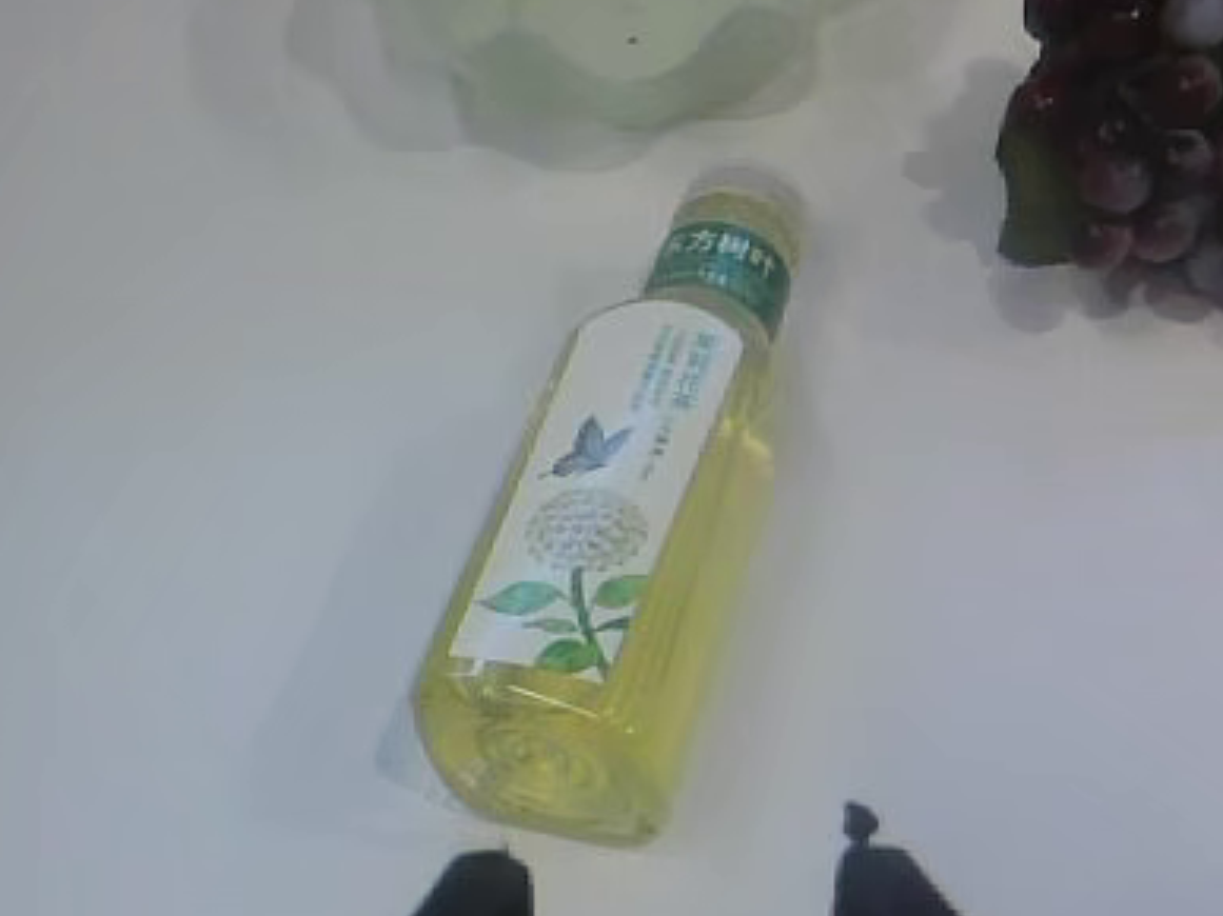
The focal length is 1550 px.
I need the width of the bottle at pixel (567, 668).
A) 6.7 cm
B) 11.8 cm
A
